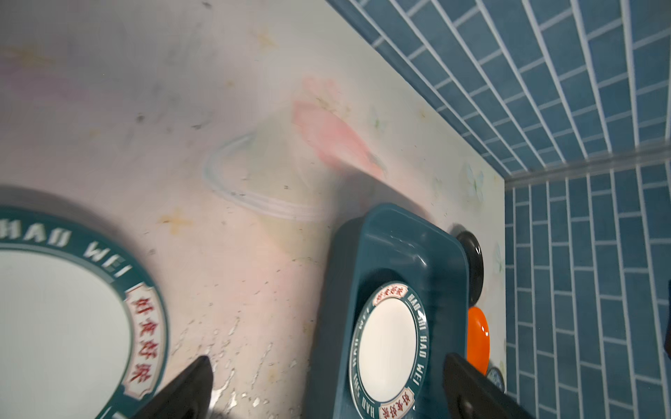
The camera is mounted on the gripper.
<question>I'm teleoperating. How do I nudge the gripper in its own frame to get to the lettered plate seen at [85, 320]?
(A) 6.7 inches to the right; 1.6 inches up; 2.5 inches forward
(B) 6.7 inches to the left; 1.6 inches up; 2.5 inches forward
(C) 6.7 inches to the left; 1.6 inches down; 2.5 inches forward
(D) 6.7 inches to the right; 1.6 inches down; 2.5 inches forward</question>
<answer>(C) 6.7 inches to the left; 1.6 inches down; 2.5 inches forward</answer>
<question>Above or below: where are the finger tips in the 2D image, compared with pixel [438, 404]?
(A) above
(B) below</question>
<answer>(A) above</answer>
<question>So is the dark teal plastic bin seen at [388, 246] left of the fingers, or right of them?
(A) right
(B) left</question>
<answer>(A) right</answer>
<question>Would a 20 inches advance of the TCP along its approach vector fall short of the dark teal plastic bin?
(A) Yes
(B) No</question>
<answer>(B) No</answer>
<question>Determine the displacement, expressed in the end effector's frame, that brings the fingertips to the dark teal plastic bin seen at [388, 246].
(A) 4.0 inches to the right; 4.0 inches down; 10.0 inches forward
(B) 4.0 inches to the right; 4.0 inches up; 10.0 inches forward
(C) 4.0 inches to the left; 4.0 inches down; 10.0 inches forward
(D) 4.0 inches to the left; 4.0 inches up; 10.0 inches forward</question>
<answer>(A) 4.0 inches to the right; 4.0 inches down; 10.0 inches forward</answer>
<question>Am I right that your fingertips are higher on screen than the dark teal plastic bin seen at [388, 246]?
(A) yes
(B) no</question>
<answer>(B) no</answer>
